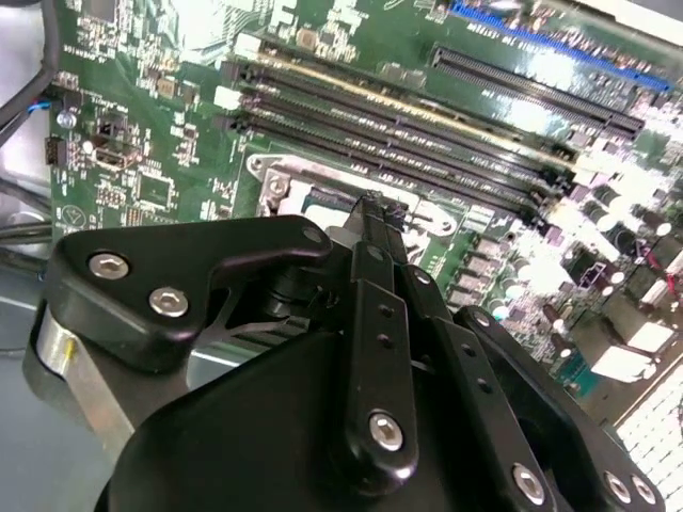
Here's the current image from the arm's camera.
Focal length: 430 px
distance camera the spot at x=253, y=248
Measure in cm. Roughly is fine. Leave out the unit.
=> 10
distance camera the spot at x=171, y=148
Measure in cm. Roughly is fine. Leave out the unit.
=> 19
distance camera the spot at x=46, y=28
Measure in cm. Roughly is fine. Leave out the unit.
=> 17
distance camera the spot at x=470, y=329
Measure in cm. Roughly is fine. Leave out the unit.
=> 11
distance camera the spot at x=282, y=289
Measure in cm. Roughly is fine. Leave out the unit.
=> 11
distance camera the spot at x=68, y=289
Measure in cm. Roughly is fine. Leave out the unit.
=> 7
